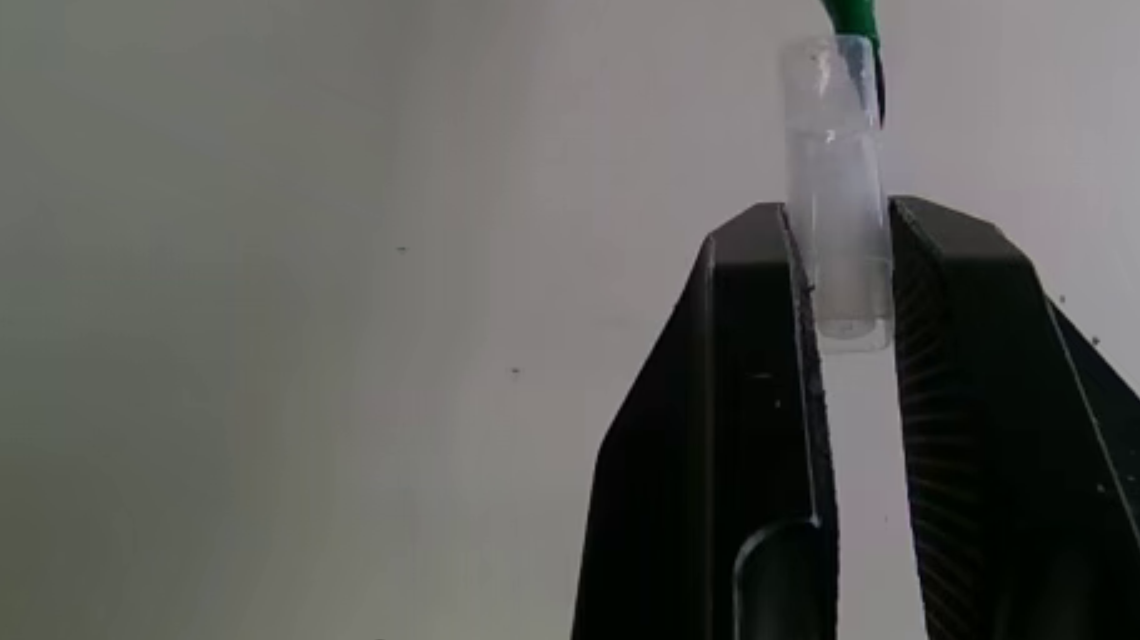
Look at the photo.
Before I go further, how long is the cap seen at <831, 188> (millimeters)? Answer: 33 mm
depth of the cap seen at <831, 188>
Measure in millimeters. Answer: 97 mm
